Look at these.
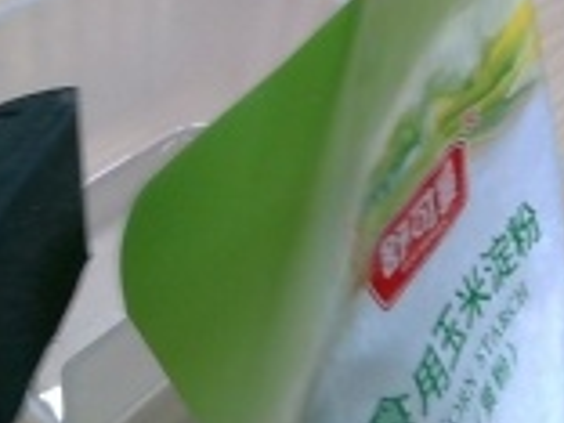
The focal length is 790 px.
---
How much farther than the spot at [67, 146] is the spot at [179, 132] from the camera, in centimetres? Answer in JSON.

{"estimate_cm": 22.9}

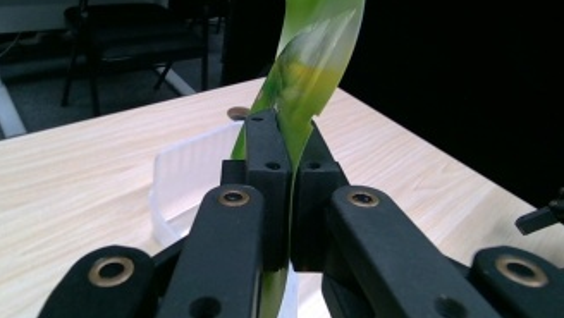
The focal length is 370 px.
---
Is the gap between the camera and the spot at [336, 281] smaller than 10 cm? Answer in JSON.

{"estimate": true}

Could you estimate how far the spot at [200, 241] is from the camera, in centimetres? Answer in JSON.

{"estimate_cm": 6.3}

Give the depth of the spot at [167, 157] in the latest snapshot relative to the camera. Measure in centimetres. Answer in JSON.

{"estimate_cm": 35.3}

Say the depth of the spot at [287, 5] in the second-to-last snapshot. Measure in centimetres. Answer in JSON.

{"estimate_cm": 26.7}

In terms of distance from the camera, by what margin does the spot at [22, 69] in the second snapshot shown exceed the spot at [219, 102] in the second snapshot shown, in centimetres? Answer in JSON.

{"estimate_cm": 105.8}

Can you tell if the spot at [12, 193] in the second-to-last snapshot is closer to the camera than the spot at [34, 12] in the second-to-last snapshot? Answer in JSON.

{"estimate": true}

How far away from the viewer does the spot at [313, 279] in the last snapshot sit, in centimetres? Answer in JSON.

{"estimate_cm": 38.9}

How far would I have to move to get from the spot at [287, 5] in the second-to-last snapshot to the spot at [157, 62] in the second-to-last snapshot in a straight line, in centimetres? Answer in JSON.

{"estimate_cm": 5.7}

